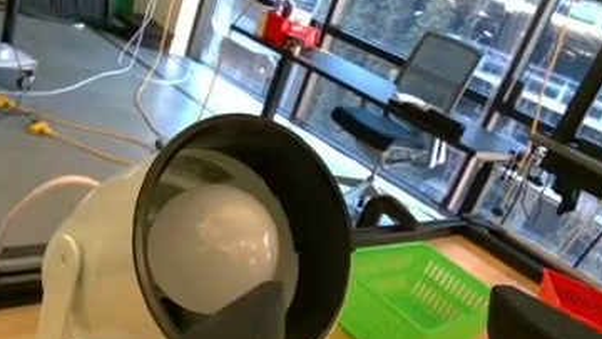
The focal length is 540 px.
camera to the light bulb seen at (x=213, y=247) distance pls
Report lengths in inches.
9.0
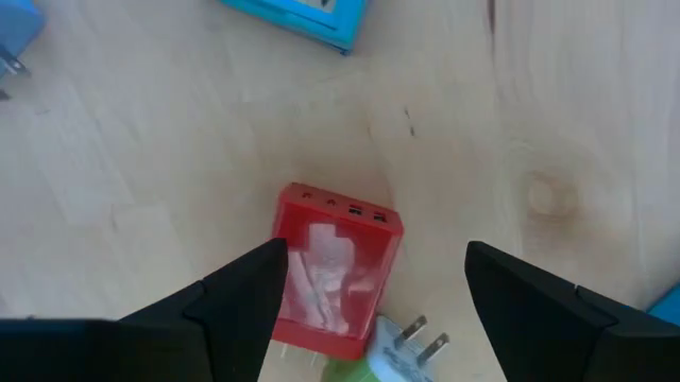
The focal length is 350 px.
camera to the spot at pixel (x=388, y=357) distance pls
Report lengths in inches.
5.1
